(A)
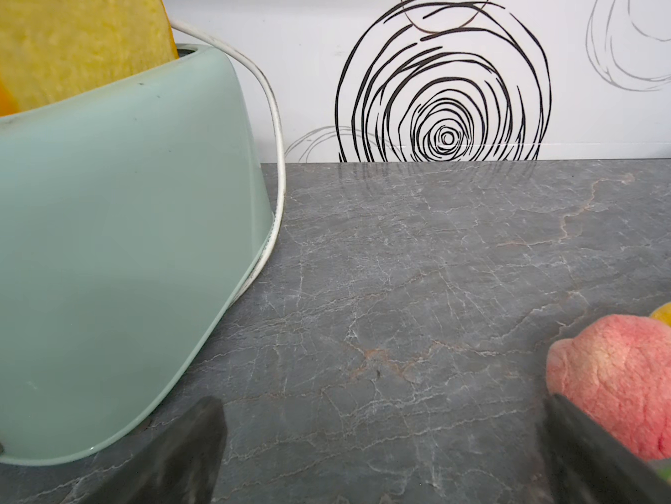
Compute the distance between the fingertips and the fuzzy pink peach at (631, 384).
Around 5.4 inches
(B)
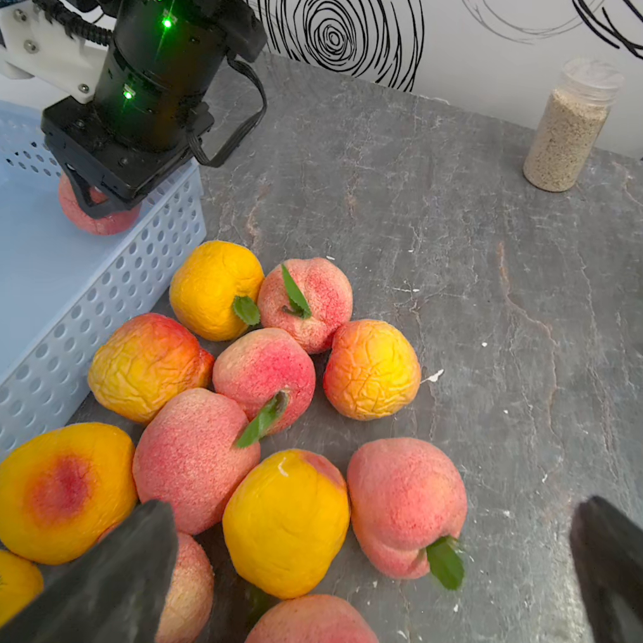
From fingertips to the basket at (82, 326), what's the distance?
Around 9.9 inches
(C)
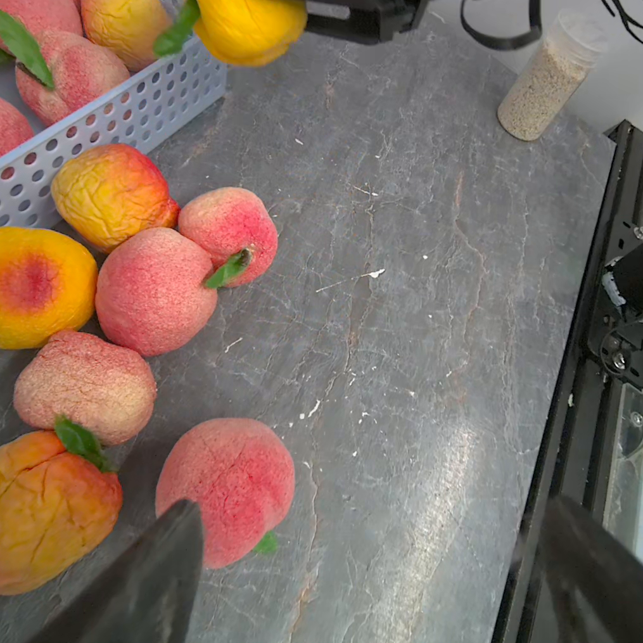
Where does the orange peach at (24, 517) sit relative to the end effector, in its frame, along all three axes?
6.2 inches left / 3.6 inches down / 2.5 inches forward
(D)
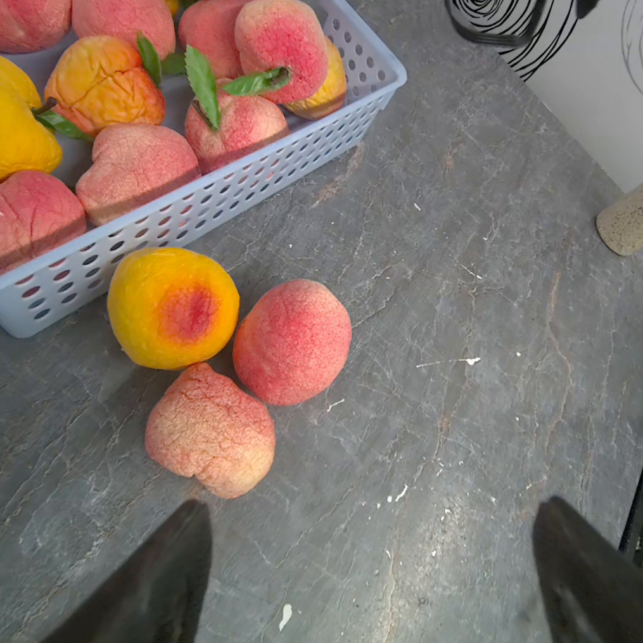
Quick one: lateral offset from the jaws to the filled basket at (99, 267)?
6.1 inches left
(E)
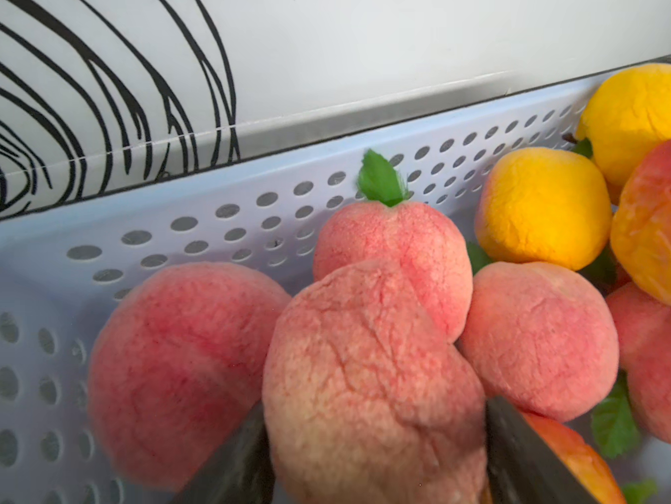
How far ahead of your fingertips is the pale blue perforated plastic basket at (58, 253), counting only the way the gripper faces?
Around 0.9 inches
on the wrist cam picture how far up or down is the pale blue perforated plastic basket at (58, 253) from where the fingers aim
1.3 inches up
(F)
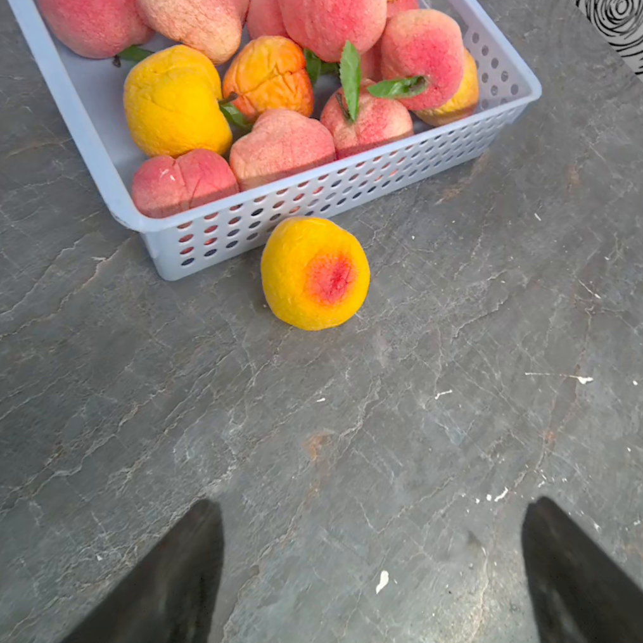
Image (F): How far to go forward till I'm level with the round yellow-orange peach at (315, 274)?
Around 6.3 inches
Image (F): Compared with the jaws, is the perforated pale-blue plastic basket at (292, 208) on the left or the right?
Left
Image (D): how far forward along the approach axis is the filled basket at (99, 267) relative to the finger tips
Around 6.2 inches
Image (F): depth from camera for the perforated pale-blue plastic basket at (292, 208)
Around 11.2 inches
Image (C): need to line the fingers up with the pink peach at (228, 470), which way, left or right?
Left
